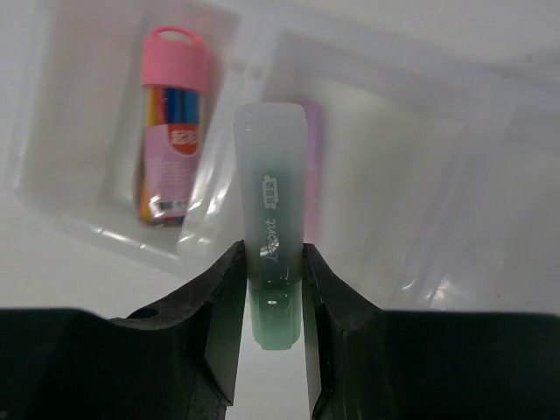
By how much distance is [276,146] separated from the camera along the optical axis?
116 millimetres

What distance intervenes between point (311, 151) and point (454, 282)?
0.479ft

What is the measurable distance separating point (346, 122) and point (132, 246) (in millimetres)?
173

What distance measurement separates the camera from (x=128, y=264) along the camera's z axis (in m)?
0.285

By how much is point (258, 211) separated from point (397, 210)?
0.515 feet

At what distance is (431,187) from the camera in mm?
249

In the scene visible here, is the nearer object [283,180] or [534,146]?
[283,180]

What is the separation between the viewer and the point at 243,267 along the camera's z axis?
0.128m

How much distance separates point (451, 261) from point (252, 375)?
0.186 metres

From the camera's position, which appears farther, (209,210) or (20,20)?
(20,20)

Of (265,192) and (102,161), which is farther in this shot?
(102,161)

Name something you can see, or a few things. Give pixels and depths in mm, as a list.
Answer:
- green marker (272, 201): 123 mm
- purple marker (314, 167): 251 mm
- white translucent tray (255, 52): 177 mm
- pink cap (176, 63): 218 mm

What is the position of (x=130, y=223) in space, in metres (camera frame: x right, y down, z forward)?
(-0.119, 0.012, 0.258)

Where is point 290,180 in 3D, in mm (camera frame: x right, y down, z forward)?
(1, -9, 121)

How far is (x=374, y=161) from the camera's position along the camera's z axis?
247mm

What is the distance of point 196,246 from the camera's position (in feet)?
0.637

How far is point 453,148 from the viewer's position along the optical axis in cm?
24.3

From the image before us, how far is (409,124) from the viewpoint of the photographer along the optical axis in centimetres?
24.3
